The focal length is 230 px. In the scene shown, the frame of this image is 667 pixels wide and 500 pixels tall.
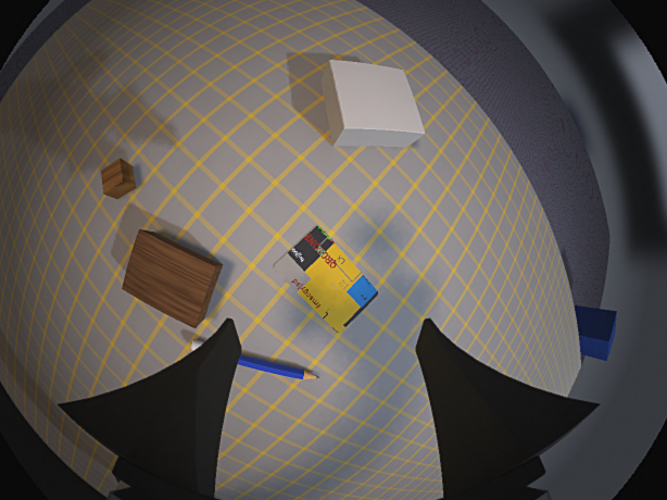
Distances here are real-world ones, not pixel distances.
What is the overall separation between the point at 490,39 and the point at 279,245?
9.639 ft

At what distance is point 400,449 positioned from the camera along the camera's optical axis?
0.23 m

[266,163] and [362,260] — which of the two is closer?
[266,163]

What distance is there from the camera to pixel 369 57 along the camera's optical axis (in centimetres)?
22.2

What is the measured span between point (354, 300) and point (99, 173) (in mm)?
296

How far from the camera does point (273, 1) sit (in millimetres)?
189

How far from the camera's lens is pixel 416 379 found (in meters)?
0.23

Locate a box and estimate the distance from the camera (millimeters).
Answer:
(369, 105), 178 millimeters

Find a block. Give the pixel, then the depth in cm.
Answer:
[171,277], 14.5 cm

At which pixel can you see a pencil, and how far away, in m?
(266, 365), 0.180 m

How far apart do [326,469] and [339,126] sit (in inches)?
14.92

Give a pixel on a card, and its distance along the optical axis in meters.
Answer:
(326, 278), 0.204 meters

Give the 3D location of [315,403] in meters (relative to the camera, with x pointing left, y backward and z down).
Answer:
(0.018, -0.200, 0.155)

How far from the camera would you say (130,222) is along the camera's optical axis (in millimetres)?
157

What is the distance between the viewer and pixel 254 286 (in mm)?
188

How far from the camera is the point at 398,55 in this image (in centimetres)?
23.3

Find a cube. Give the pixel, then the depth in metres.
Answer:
[117, 178], 0.133 metres

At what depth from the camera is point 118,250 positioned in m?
0.15

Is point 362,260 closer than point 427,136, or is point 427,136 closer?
point 362,260

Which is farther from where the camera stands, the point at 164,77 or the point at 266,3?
the point at 266,3

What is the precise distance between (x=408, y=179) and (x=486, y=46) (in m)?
2.49

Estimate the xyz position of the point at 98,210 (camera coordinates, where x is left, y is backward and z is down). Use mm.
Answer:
(233, -145, -40)
